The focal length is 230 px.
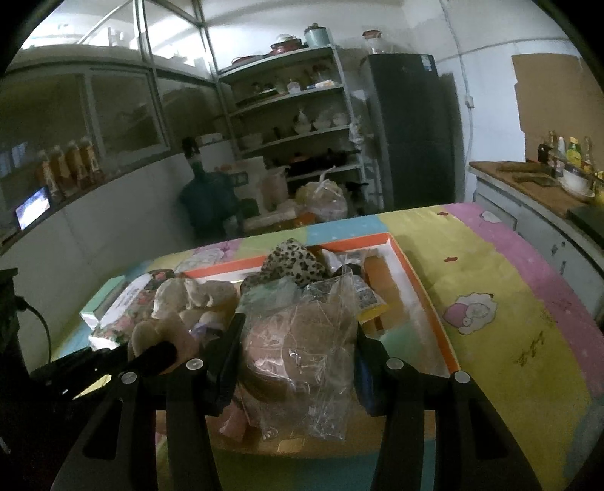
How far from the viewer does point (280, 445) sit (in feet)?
0.403

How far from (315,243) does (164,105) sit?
135.9 cm

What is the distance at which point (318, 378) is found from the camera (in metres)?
0.088

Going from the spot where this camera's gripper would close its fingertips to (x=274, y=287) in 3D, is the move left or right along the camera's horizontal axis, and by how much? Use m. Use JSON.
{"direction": "left", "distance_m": 0.022}

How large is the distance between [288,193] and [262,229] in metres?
0.731

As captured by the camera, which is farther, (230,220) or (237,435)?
(230,220)

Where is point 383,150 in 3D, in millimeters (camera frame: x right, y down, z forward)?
(686, -856, 1620)

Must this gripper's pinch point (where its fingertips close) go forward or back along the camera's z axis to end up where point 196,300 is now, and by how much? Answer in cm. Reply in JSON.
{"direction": "forward", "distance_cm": 8.2}

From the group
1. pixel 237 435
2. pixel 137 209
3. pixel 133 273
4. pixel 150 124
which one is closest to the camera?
pixel 237 435

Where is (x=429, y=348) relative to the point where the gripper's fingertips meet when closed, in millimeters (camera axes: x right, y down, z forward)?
(91, 26, 6)

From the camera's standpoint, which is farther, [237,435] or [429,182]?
[429,182]

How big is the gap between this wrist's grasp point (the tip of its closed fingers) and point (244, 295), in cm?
9.8

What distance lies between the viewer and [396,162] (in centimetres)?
155.9

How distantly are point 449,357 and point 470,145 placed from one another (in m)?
2.001

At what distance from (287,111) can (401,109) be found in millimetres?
980

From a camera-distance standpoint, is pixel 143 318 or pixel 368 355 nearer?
pixel 368 355

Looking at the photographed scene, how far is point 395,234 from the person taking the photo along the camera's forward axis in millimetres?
325

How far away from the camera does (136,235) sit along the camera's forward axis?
2.327 ft

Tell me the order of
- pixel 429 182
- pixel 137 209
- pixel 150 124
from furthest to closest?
1. pixel 429 182
2. pixel 150 124
3. pixel 137 209

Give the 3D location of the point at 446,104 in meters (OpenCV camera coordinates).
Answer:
(1.169, -1.210, 1.241)

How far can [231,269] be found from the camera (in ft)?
1.012

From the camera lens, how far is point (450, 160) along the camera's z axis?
4.979ft

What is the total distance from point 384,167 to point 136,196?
5.722 ft

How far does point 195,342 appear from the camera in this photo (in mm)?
157

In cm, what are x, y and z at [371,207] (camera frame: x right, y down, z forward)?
(68.3, -46.9, 204.6)

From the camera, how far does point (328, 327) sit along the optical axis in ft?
0.336

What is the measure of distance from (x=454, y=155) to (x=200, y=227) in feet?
6.499
